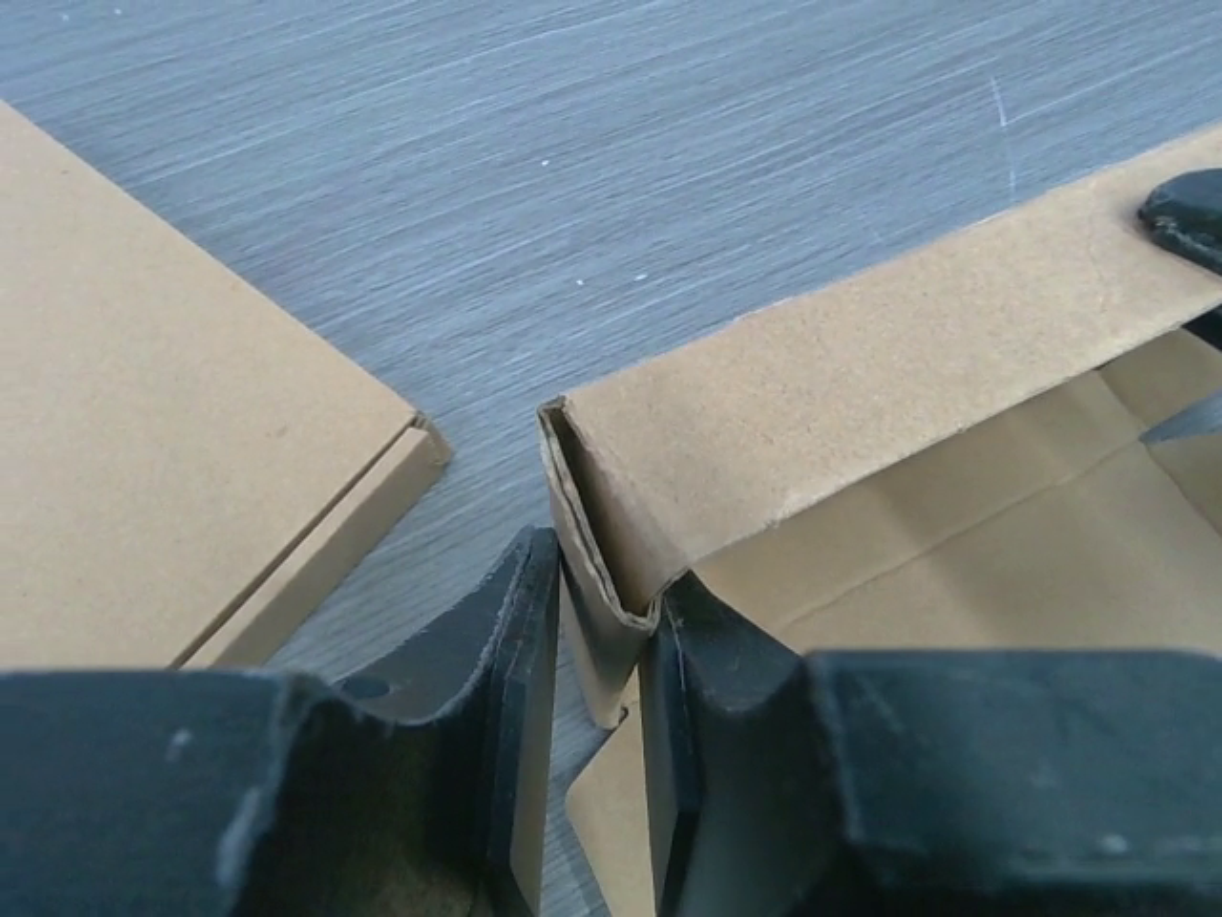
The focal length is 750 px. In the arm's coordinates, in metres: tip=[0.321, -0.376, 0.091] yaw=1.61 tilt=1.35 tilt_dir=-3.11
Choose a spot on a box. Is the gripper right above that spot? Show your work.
Box: at (205, 467)
Where the gripper would land: (596, 554)
Offset right in the image ≈ -0.103 m
Offset up in the image ≈ 0.038 m
Image right, in the arm's axes = (cos(yaw), sin(yaw)) = (cos(1.61), sin(1.61)) = (-0.039, 0.999)
Image up, in the arm's axes = (-sin(yaw), cos(yaw)) = (-0.999, -0.039)
Move = offset right × image right + offset up × image up = -0.103 × (-0.039, 0.999) + 0.038 × (-0.999, -0.039) = (-0.034, -0.104) m
Goal = tip + move = (0.321, -0.376) + (-0.034, -0.104) = (0.287, -0.480) m
Distance to move = √((-0.034)² + (-0.104)²) = 0.109 m
Lined up (within 0.02 m)? 0.109 ≥ 0.02, so no
